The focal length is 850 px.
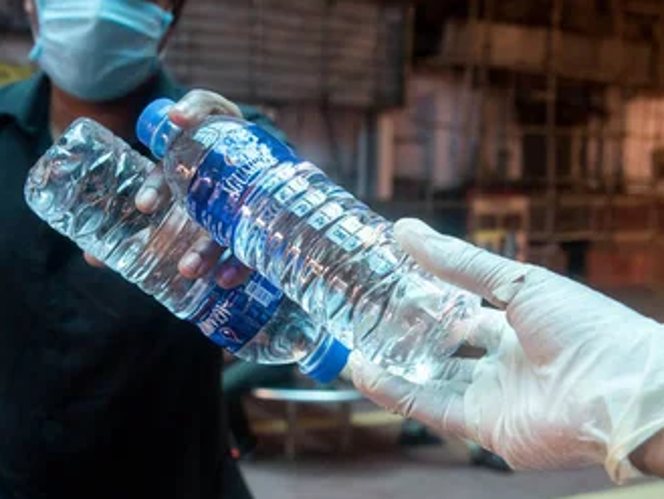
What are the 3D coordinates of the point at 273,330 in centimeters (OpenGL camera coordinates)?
(-11, -14, -153)

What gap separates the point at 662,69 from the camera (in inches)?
620

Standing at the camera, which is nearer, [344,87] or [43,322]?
[43,322]

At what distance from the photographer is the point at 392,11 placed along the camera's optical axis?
1268 cm

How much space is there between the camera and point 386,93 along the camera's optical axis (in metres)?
12.8

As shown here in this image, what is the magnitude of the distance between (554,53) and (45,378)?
14106 millimetres

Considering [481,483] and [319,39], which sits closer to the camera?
[481,483]

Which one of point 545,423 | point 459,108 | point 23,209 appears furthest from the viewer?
point 459,108

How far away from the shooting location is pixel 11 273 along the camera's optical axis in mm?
1468

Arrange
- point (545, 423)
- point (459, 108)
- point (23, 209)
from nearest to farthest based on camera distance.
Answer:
point (545, 423), point (23, 209), point (459, 108)

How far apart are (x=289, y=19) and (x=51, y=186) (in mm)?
10832

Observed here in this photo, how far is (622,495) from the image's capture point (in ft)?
14.8

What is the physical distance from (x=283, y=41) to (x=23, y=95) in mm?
10644

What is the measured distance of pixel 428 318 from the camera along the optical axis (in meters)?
1.42

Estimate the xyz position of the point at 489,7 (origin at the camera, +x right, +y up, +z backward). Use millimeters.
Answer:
(2519, 3878, -13678)

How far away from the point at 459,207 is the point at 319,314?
40.7 feet

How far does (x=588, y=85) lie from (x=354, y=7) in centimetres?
508

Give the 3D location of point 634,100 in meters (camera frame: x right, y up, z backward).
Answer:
(5.56, 2.74, -15.70)

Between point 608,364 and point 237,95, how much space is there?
1089 centimetres

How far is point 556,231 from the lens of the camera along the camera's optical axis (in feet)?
47.3

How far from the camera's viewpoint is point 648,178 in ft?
52.1

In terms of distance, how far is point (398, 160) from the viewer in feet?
44.4

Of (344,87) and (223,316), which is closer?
(223,316)
